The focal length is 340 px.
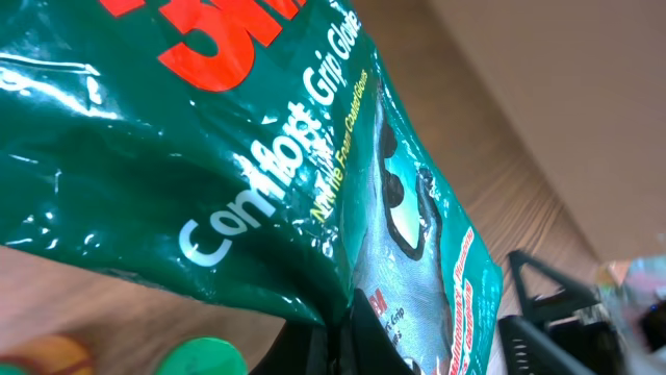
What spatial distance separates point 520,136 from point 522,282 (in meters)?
0.559

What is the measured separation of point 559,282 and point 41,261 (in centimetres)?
48.2

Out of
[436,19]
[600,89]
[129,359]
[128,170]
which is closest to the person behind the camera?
[128,170]

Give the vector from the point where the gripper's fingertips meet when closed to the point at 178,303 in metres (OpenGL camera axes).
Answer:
(-0.151, -0.079, -0.234)

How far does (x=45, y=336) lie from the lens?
0.902 ft

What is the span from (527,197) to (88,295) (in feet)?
2.484

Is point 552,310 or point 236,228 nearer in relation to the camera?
point 236,228

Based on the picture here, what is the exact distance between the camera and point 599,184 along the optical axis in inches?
29.06

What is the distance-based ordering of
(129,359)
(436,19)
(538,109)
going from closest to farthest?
(129,359), (538,109), (436,19)

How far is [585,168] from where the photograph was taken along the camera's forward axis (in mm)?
744

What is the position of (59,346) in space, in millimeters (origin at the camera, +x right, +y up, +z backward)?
(-226, -131, -276)

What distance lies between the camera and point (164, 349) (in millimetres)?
310

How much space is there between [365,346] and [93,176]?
0.060 m

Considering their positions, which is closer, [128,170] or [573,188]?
[128,170]

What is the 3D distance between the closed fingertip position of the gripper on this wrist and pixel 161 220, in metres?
0.051

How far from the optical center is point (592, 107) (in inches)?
27.10

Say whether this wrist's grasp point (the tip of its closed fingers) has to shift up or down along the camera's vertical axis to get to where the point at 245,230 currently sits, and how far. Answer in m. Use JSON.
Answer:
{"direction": "up", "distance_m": 0.025}

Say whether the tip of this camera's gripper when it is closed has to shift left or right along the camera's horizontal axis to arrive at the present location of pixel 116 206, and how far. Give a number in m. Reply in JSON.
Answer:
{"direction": "left", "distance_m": 0.041}

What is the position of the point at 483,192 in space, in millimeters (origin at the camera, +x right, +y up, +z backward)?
(285, -8, -641)

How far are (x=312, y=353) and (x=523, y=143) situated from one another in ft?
2.866

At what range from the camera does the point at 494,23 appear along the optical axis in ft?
2.458

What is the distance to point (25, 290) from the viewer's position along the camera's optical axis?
0.280m

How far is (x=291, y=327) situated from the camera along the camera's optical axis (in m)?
0.071

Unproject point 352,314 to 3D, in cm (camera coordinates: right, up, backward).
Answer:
(0.4, -2.9, -7.8)

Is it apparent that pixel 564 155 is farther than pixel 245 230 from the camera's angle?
Yes

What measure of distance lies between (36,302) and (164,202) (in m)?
0.317

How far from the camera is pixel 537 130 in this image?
0.777 meters
